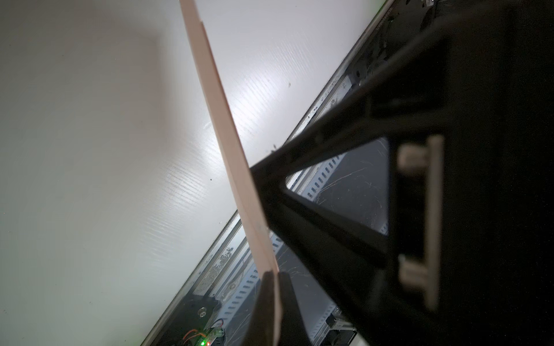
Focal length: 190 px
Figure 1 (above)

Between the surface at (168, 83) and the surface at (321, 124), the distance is 18.8 cm.
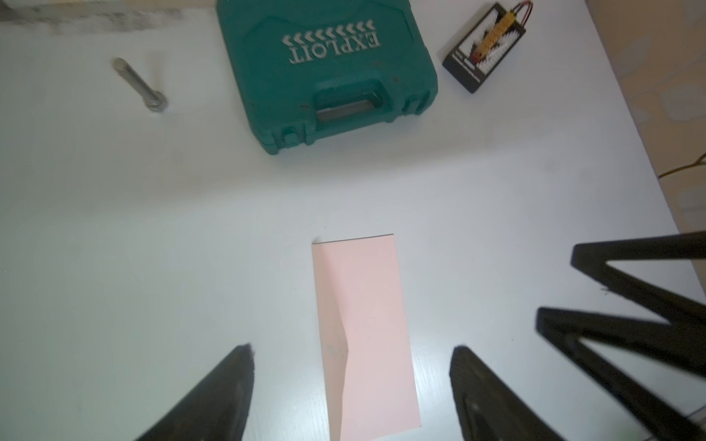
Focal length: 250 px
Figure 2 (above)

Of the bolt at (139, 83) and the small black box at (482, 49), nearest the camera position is the bolt.
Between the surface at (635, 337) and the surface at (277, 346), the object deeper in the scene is the surface at (277, 346).
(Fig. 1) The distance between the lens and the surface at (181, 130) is 21.8 cm.
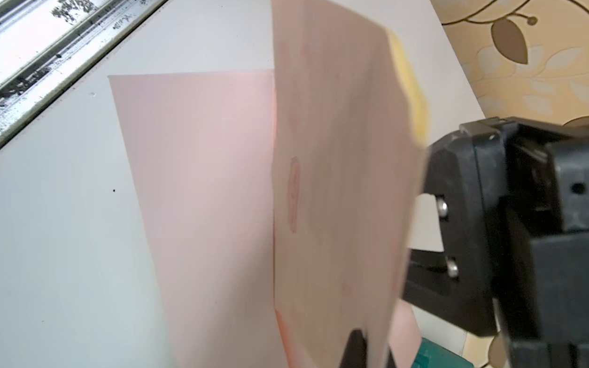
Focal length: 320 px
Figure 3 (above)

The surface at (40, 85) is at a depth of 25.5 cm.
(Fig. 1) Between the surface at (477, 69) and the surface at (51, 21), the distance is 25.1 cm.
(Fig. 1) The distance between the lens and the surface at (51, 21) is 14.6 cm.
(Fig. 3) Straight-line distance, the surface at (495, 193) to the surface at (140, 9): 30.0 cm.
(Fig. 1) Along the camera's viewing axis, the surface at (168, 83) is 19.7 cm out.
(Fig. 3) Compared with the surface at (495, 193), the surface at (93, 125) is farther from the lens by 17.4 cm.
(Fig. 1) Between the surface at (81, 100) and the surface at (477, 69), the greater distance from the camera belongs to the surface at (81, 100).
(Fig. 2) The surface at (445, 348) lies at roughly 32.2 cm from the camera.
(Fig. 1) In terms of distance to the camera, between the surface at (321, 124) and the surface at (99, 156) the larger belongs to the surface at (99, 156).
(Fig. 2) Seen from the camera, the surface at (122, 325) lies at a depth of 26.9 cm.
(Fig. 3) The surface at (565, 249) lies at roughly 7.0 cm from the camera.
